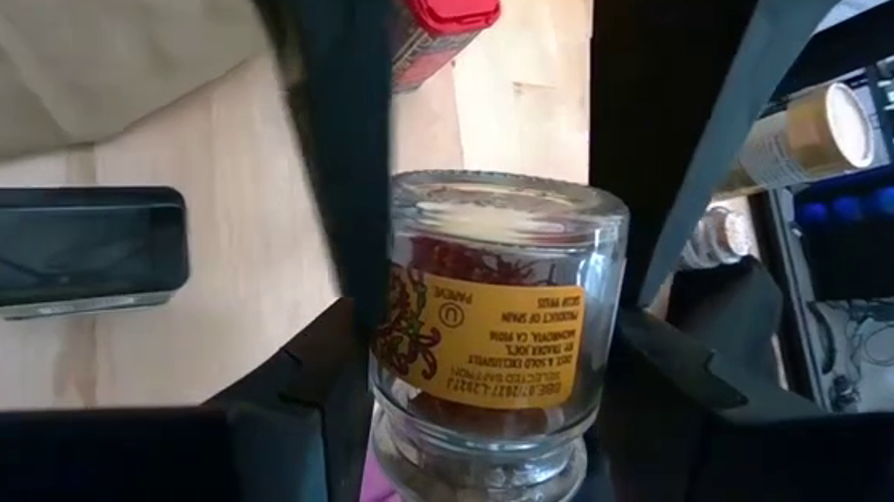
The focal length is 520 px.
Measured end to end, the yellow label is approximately 3 centimeters.
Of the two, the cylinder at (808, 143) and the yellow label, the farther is the cylinder.
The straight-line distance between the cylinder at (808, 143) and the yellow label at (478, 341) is 36 centimeters.
